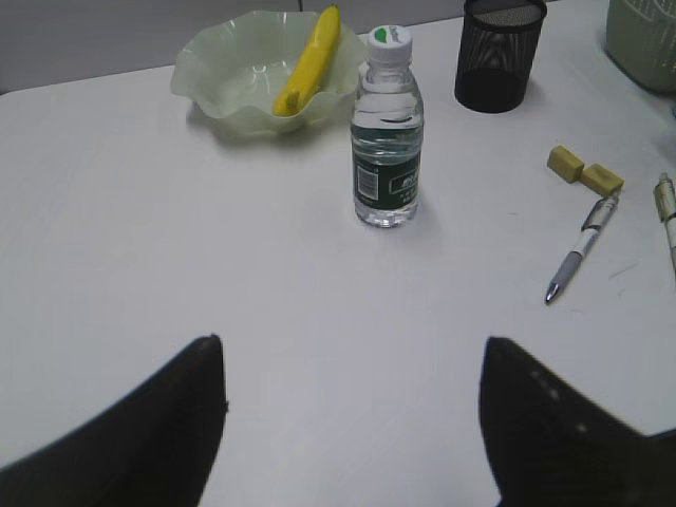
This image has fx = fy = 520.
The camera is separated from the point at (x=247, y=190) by 50.7 cm.
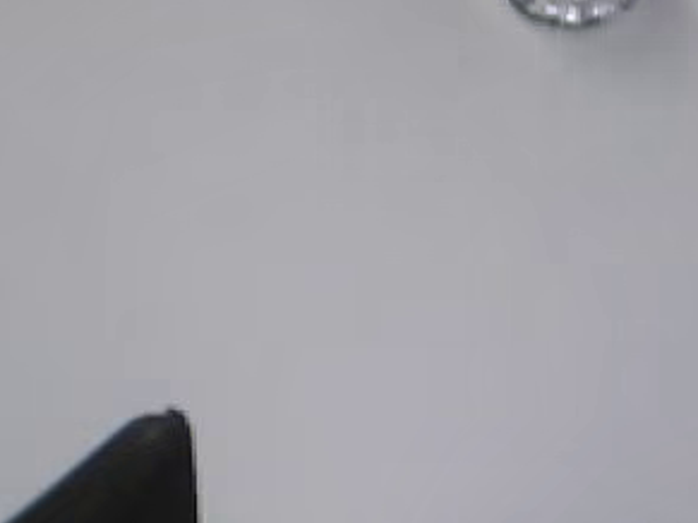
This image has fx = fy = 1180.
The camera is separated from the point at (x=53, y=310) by 41.6 cm.
